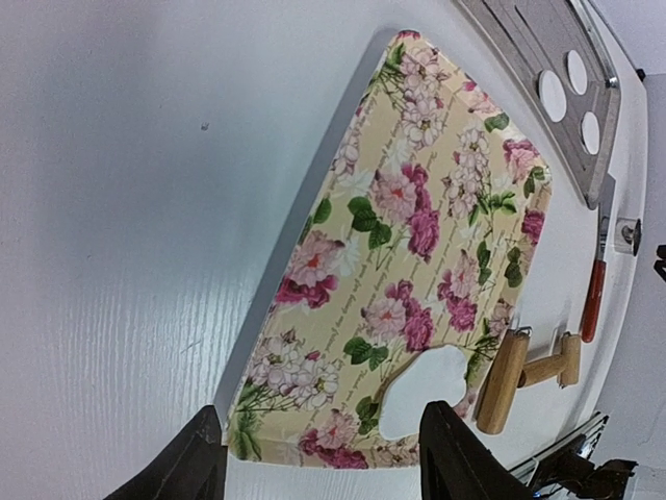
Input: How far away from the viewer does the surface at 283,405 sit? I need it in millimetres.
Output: Close to 208 mm.
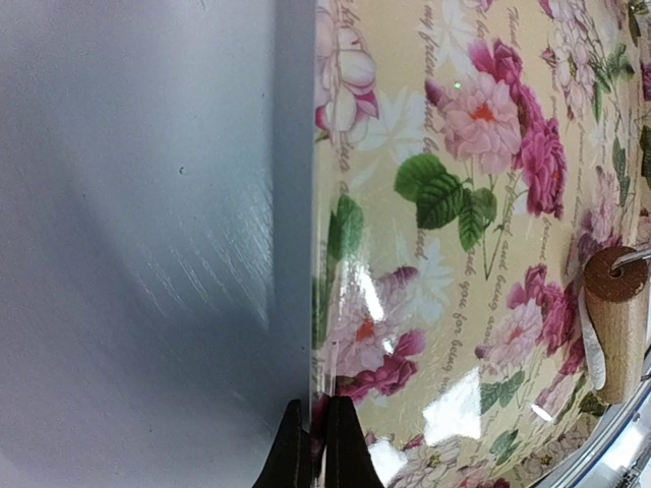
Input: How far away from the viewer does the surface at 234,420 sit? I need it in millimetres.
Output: Close to 87 mm.
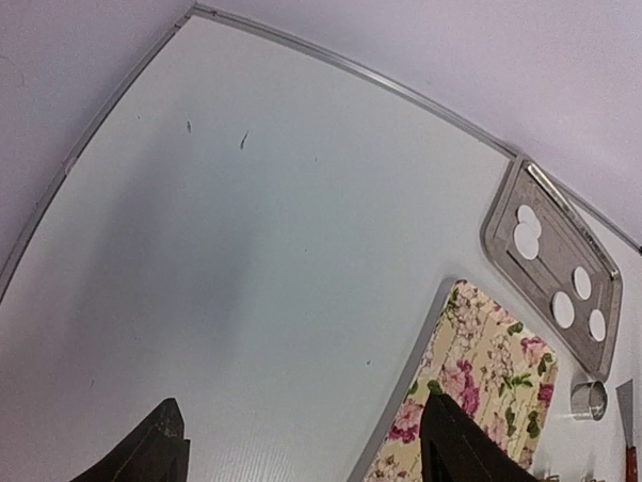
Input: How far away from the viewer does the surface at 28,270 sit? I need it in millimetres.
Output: Close to 252 mm.
